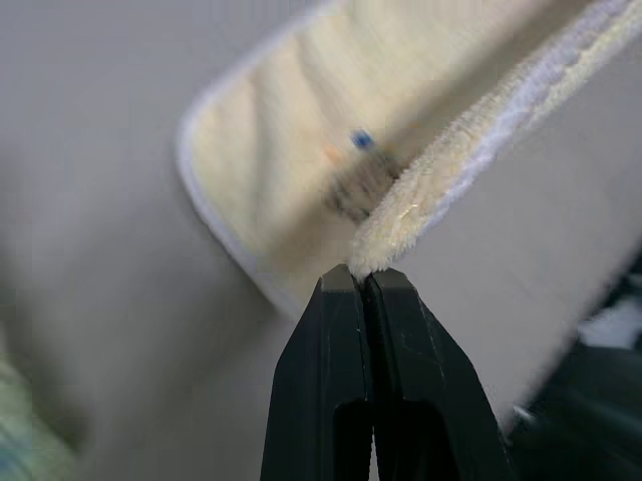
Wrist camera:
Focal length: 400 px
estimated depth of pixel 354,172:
0.194 meters
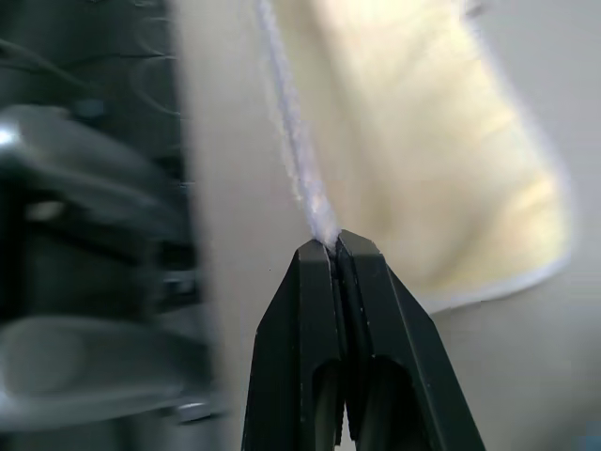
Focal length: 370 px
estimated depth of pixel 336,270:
0.081 meters
